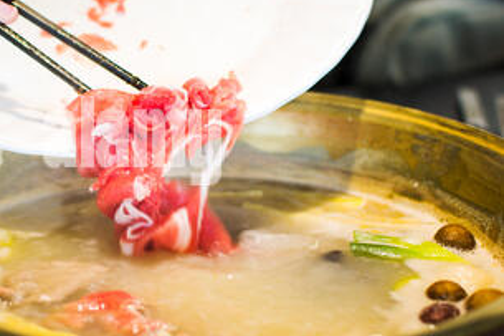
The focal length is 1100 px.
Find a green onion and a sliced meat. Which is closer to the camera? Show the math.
Green onion: at (399, 249), depth: about 58.8 cm
Sliced meat: at (118, 321), depth: about 52.7 cm
Compare the depths: 52.7 < 58.8
Closer: sliced meat
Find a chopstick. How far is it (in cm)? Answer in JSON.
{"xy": [52, 32], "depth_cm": 57.0}
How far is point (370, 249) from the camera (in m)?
0.59
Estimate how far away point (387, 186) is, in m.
0.65
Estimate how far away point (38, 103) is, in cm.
60.7
